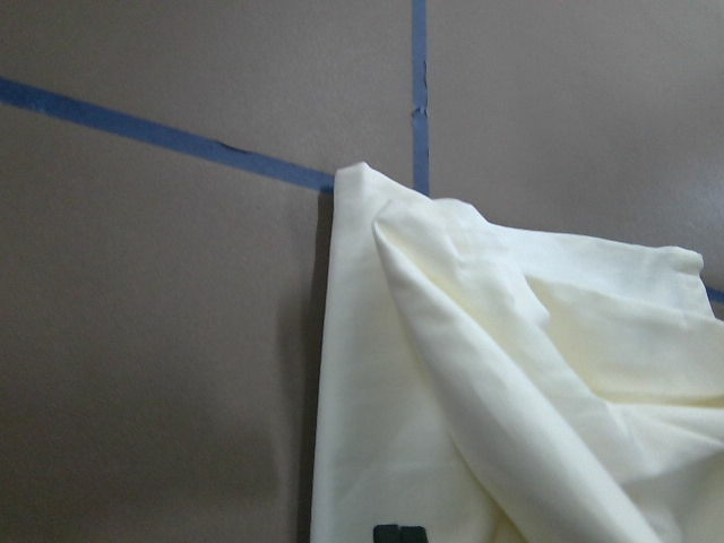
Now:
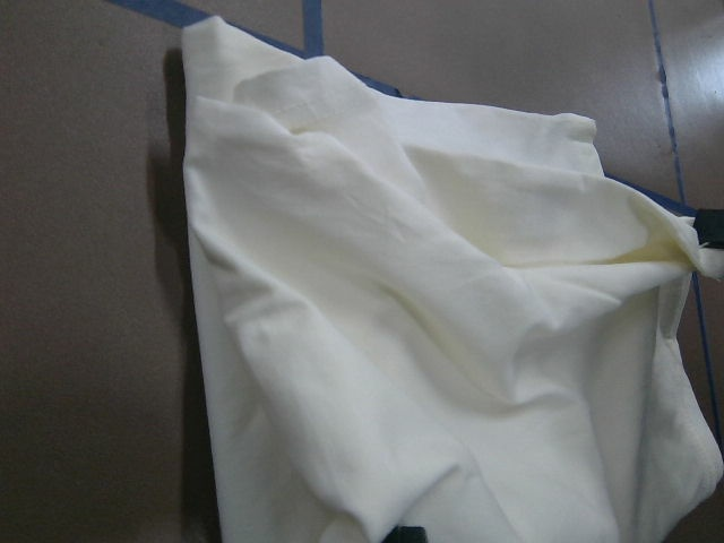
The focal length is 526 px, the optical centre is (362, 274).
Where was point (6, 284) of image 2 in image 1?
[179, 399]
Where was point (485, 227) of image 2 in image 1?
[575, 354]
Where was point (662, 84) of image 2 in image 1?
out of view
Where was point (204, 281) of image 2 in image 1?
[324, 400]
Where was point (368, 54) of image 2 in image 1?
[466, 195]
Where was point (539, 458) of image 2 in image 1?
out of view
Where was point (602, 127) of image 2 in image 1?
[700, 241]
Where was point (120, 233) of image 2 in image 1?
[262, 358]
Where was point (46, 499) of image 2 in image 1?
out of view
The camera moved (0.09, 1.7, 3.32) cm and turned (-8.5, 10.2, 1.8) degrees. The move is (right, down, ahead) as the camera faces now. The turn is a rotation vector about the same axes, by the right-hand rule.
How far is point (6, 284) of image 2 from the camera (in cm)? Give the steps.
Same point in image 1: (179, 399)
Lens distortion: small
Corrected for the turn = (179, 399) rotated by (8.5, -10.2, -1.8) degrees = (75, 333)
Shift in x = 75 - 6 = 69 px
Pixels from centre = 75 - 362 = -287 px
Depth = (focal length * move right - pixels from centre * move ahead) / shift = (526 * 0.09 - (-287) * 3.32) / 69 = (47.34 - (-952.84)) / 69 = 1000.18 / 69 = 14.5 cm
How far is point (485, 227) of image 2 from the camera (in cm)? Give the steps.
Same point in image 1: (575, 354)
Lens distortion: small
Corrected for the turn = (575, 354) rotated by (8.5, -10.2, -1.8) degrees = (472, 268)
Shift in y = 268 - 227 = 41 px
Pixels from centre = 268 - 274 = -6 px
Depth = (focal length * move down - pixels from centre * move ahead) / shift = (526 * 1.7 - (-6) * 3.32) / 41 = (894.2 - (-19.92)) / 41 = 914.12 / 41 = 22.3 cm
